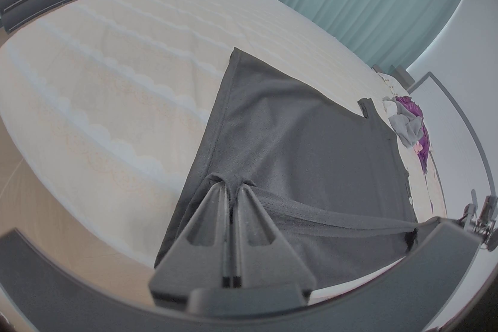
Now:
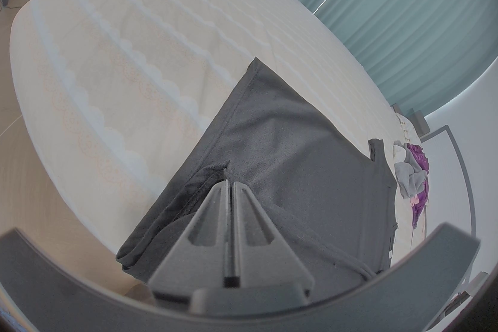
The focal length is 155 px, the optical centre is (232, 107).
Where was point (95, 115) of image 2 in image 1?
[99, 132]
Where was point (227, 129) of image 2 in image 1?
[227, 115]
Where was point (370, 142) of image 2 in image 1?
[360, 102]
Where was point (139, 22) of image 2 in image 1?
[117, 40]
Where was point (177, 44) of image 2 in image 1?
[159, 51]
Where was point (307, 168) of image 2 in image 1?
[308, 134]
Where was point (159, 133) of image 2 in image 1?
[165, 133]
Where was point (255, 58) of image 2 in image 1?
[235, 48]
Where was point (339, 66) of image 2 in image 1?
[312, 41]
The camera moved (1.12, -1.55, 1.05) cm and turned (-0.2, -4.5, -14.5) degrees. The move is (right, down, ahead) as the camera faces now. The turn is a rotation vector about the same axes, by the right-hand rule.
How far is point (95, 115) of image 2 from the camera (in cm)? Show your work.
Same point in image 1: (99, 132)
Lens distortion: too large to triangulate
Estimated depth ≈ 11.6 cm
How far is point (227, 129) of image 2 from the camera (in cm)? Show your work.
Same point in image 1: (227, 115)
Lens distortion: small
Corrected for the turn = (227, 115) rotated by (0.2, 4.5, 14.5) degrees = (237, 114)
Parallax in y = 114 − 129 = -15 px
Pixels from centre = 114 − 107 = 7 px
Depth = (focal length × move down − pixels from centre × move ahead) / parallax = (155 × (-1.55) − 7 × 1.05) / (-15) = (-240.25 − 7.35) / (-15) = -247.6 / (-15) = 16.5 cm
